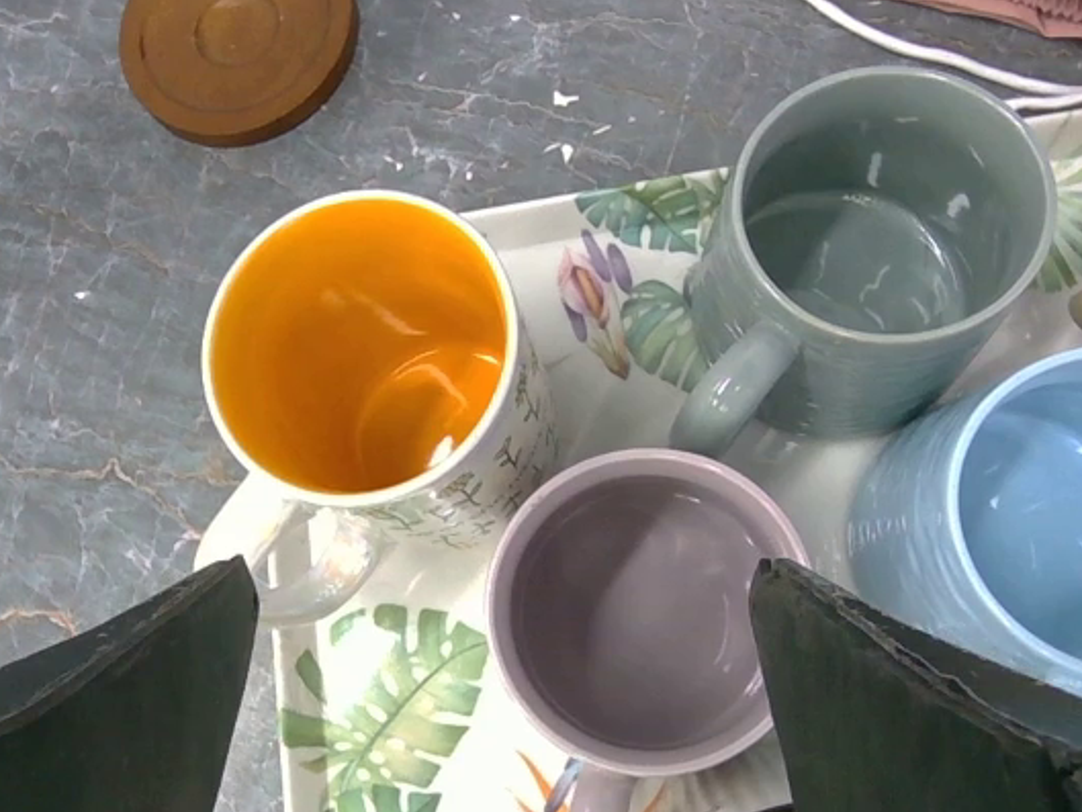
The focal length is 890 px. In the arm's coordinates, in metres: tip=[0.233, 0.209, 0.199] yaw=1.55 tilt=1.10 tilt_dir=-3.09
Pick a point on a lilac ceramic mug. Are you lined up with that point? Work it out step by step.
Lilac ceramic mug: pixel (637, 540)
Going straight down, the gripper lands at: (567, 624)
Error right in the image ~ 0.026 m
Error up in the image ~ 0.031 m
Image right, in the arm's axes = (cos(yaw), sin(yaw)) = (cos(1.55), sin(1.55)) = (0.021, 1.000)
Image up, in the arm's axes = (-sin(yaw), cos(yaw)) = (-1.000, 0.021)
Move = error right * image right + error up * image up = 0.026 * (0.021, 1.000) + 0.031 * (-1.000, 0.021) = (-0.030, 0.027) m
Target = tip + move = (0.233, 0.209) + (-0.030, 0.027) = (0.203, 0.236) m
Length of the move = sqrt((-0.030)**2 + 0.027**2) = 0.040 m
Lined up (within 0.02 m)? 0.040 >= 0.02, so no
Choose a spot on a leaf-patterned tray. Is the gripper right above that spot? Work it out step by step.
Leaf-patterned tray: pixel (420, 765)
Going straight down, the gripper lands at: (567, 624)
Error right in the image ~ -0.056 m
Error up in the image ~ -0.051 m
Image right, in the arm's axes = (cos(yaw), sin(yaw)) = (cos(1.55), sin(1.55)) = (0.021, 1.000)
Image up, in the arm's axes = (-sin(yaw), cos(yaw)) = (-1.000, 0.021)
Move = error right * image right + error up * image up = -0.056 * (0.021, 1.000) + (-0.051) * (-1.000, 0.021) = (0.050, -0.057) m
Target = tip + move = (0.233, 0.209) + (0.050, -0.057) = (0.283, 0.152) m
Length of the move = sqrt(0.050**2 + (-0.057)**2) = 0.076 m
Lined up (within 0.02 m)? 0.076 >= 0.02, so no
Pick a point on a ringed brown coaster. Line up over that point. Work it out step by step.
Ringed brown coaster: pixel (240, 50)
Going straight down, the gripper lands at: (567, 624)
Error right in the image ~ -0.143 m
Error up in the image ~ 0.254 m
Image right, in the arm's axes = (cos(yaw), sin(yaw)) = (cos(1.55), sin(1.55)) = (0.021, 1.000)
Image up, in the arm's axes = (-sin(yaw), cos(yaw)) = (-1.000, 0.021)
Move = error right * image right + error up * image up = -0.143 * (0.021, 1.000) + 0.254 * (-1.000, 0.021) = (-0.257, -0.138) m
Target = tip + move = (0.233, 0.209) + (-0.257, -0.138) = (-0.024, 0.071) m
Length of the move = sqrt((-0.257)**2 + (-0.138)**2) = 0.292 m
Lined up before the move (within 0.02 m)? 0.292 >= 0.02, so no
